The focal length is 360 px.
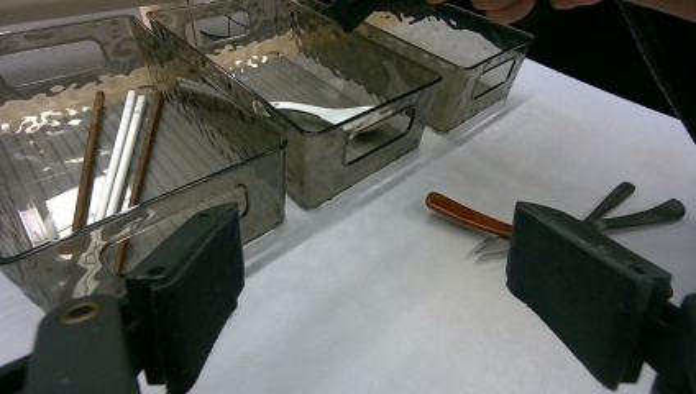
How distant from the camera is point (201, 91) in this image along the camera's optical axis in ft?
1.009

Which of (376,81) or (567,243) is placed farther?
(376,81)

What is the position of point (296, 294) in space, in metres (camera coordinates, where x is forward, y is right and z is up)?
(0.237, -0.034, -0.065)

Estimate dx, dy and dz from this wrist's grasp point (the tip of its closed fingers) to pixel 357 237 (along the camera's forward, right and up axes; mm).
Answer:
(163, -2, -23)

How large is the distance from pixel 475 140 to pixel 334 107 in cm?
15.9

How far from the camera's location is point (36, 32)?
12.07 inches

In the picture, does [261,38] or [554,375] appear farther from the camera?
[261,38]

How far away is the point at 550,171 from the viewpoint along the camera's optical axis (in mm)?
361

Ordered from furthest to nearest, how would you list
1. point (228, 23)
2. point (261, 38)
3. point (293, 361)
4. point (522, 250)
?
point (261, 38) > point (228, 23) > point (293, 361) > point (522, 250)

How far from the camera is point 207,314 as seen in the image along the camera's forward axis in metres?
0.075

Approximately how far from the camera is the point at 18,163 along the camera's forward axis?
0.291m

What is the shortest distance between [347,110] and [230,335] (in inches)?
9.70

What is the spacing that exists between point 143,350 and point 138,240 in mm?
219

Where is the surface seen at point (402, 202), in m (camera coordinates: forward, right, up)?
(0.308, 0.048, -0.005)

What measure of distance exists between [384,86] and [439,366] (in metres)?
0.268

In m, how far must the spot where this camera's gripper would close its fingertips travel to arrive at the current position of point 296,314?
0.139

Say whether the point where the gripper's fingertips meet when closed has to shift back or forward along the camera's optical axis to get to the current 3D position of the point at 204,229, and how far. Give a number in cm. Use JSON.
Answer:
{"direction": "back", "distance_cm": 3.3}

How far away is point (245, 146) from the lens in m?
0.283

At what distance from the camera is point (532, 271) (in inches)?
3.52

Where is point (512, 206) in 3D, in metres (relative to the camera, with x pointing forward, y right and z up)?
(0.321, 0.149, -0.008)

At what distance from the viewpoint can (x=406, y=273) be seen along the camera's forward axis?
0.848 feet

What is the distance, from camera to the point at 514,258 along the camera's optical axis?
3.78 inches

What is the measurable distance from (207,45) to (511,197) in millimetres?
372

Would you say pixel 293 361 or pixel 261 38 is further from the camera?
pixel 261 38

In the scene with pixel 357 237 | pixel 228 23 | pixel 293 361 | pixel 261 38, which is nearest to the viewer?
pixel 293 361

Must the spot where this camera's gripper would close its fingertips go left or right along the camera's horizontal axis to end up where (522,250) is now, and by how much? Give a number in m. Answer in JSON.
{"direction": "right", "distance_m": 0.036}

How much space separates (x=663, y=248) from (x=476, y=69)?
22.6 cm
